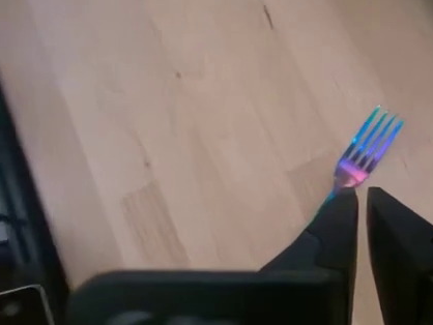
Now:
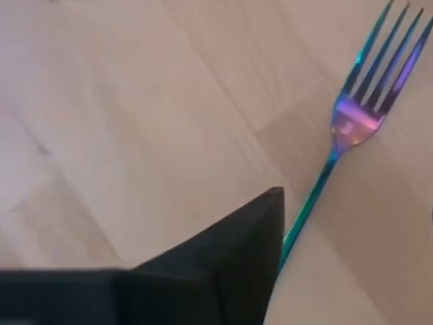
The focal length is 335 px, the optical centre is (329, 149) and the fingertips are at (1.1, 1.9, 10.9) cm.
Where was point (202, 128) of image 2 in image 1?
[253, 165]
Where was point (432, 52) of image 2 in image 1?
[400, 140]
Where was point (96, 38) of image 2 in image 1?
[199, 102]
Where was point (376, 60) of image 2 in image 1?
[366, 140]
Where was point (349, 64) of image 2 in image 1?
[349, 141]
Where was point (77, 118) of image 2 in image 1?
[174, 147]
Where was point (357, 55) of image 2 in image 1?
[354, 136]
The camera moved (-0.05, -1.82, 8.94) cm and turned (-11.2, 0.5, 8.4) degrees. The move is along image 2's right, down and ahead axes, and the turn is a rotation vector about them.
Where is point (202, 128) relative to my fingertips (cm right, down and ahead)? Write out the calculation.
In image 1: (253, 165)
Lens distortion: small
Without the rotation = (253, 165) rotated by (11.2, -0.5, -8.4) degrees = (248, 111)
Disparity in x = 248 - 202 = 46 px
Pixels from centre = 248 - 329 = -81 px
Depth = (focal length * move right - pixels from centre * move ahead) / disparity = (335 * (-0.05) - (-81) * 8.94) / 46 = (-16.75 - (-724.14)) / 46 = 707.39 / 46 = 15.4 cm
Right of the camera = (x - centre x) * depth / focal length = (202 - 329) * 15.4 / 335 = -5.8 cm
Down from the camera = (y - centre y) * depth / focal length = (128 - 149) * 15.4 / 335 = -1.0 cm
Offset = (right, down, depth) - fingertips = (-5.8, -1.0, 15.4) - (1.1, 1.9, 10.9) = (-6.9, -2.9, 4.5) cm
Would the fingertips close on that exact spot? no
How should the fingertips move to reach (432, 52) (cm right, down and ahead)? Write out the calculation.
In image 1: (400, 140)
Lens distortion: small
Without the rotation = (400, 140) rotated by (11.2, -0.5, -8.4) degrees = (392, 63)
Disparity in x = 392 - 432 = -40 px
Pixels from centre = 392 - 329 = 63 px
Depth = (focal length * move right - pixels from centre * move ahead) / disparity = (335 * (-0.05) - 63 * 8.94) / (-40) = (-16.75 - 563.22) / (-40) = -579.97 / (-40) = 14.5 cm
Right of the camera = (x - centre x) * depth / focal length = (432 - 329) * 14.5 / 335 = 4.5 cm
Down from the camera = (y - centre y) * depth / focal length = (52 - 149) * 14.5 / 335 = -4.2 cm
Offset = (right, down, depth) - fingertips = (4.5, -4.2, 14.5) - (1.1, 1.9, 10.9) = (3.4, -6.1, 3.6) cm
Would the fingertips close on that exact spot? no
